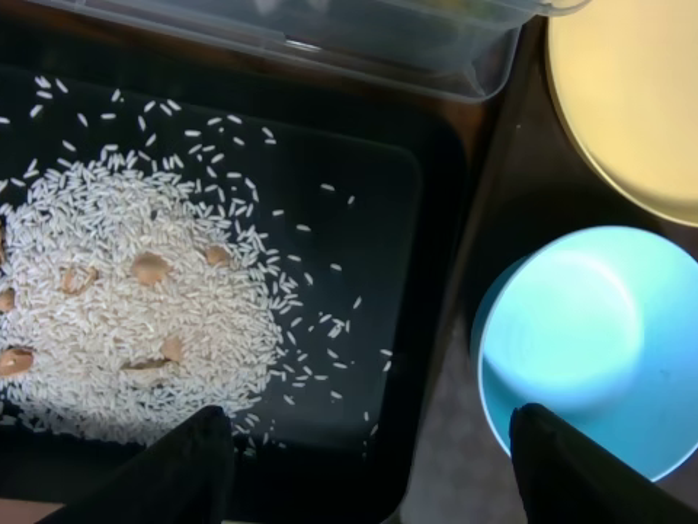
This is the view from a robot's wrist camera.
Could you work out the distance between the spot at pixel 591,456 and the spot at pixel 306,105? I need it in cm.
20.3 cm
In this picture, how far from the camera is the spot at pixel 458,51? I need it in cm.
23.2 cm
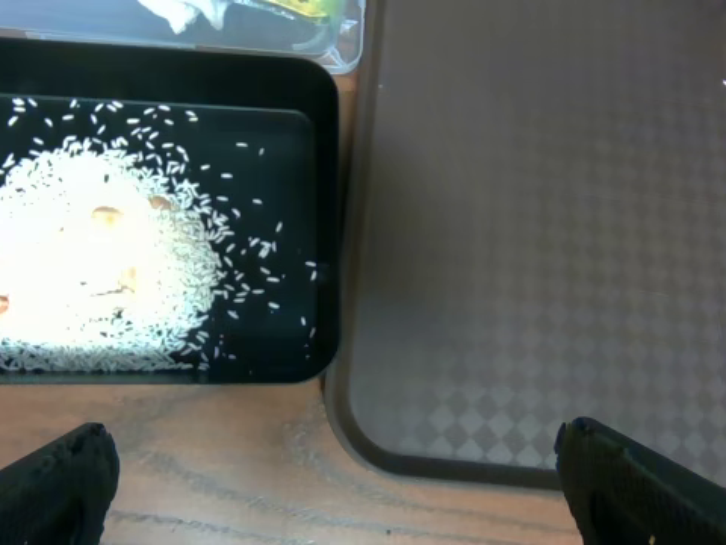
Could you work out the distance between the spot at pixel 232,391 and the spot at pixel 291,464? I need it in cm.
5.2 cm
In this picture, how far from the camera is the spot at pixel 269,336? I need it in cm.
28.2 cm
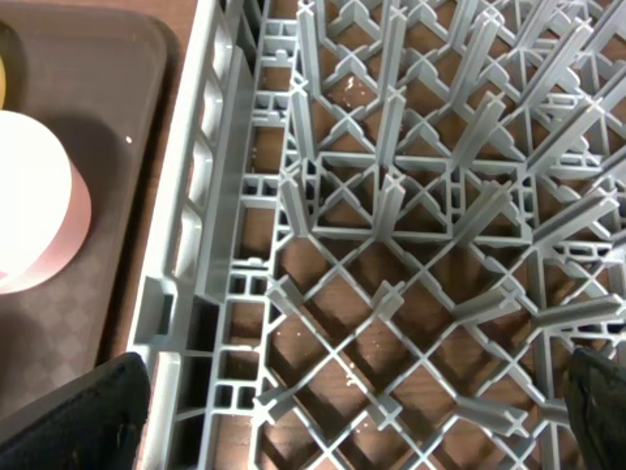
Could you work out the distance between the spot at pixel 121,310 and the spot at pixel 407,276? I need it in cm.
19.4 cm
In this picture, how far from the camera is the spot at pixel 112,45? I need it in cm.
35.6 cm
